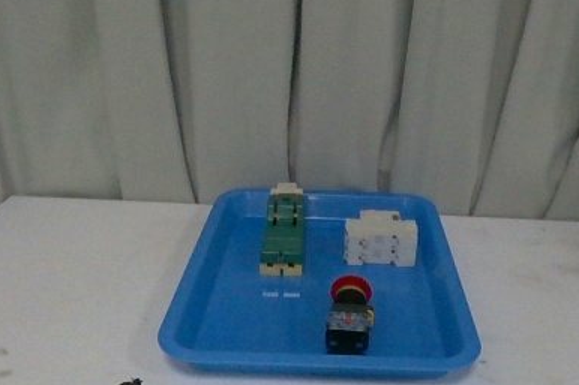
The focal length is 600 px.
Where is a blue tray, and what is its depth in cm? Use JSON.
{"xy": [224, 328], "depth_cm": 54.1}
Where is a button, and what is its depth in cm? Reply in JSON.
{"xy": [350, 315], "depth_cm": 50.6}
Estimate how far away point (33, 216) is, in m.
0.720
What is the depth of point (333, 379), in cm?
49.2
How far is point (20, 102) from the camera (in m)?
0.678
